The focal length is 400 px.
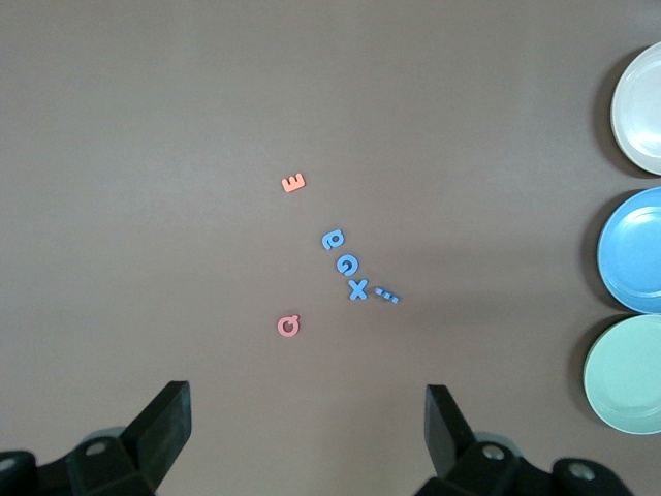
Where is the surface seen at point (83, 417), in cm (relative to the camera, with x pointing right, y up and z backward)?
(-41.8, -27.6, -66.1)

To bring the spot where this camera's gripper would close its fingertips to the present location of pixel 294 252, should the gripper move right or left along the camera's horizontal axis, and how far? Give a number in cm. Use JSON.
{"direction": "left", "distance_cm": 5.1}

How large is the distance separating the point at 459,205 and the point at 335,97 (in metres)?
0.25

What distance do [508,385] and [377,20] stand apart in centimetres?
61.3

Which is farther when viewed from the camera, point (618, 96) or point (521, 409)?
point (521, 409)

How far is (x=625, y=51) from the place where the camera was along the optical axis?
23.64 inches

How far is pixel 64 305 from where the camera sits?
2.100 feet

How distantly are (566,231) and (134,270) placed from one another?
0.69 metres

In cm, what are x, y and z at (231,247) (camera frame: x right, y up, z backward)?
(-16.0, 0.8, -63.1)

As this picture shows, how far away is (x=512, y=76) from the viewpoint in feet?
1.98

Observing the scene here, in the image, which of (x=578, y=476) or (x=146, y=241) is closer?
(x=578, y=476)

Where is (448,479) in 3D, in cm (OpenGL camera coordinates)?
(2.7, -5.2, -9.2)

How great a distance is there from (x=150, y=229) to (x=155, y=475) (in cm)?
56.1

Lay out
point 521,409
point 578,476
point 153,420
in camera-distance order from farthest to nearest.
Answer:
point 521,409, point 153,420, point 578,476

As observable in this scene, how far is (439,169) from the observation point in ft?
2.03

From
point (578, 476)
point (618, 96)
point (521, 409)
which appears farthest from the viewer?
point (521, 409)

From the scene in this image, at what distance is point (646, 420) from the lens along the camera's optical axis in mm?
654

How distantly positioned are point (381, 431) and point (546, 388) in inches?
11.13

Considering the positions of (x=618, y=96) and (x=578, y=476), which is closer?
(x=578, y=476)

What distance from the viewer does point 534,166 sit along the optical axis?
61.9cm

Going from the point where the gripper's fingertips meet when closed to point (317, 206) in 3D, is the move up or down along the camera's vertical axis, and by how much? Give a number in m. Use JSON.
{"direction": "up", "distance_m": 0.134}

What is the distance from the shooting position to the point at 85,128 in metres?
0.61

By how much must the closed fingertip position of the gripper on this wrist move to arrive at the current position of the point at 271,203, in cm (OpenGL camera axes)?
(-8.7, 13.9, -45.9)

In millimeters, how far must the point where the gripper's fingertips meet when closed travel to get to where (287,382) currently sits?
518

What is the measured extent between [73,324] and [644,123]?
0.95 m

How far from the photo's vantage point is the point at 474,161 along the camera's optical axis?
61.8 centimetres

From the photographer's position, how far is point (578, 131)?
24.14 inches
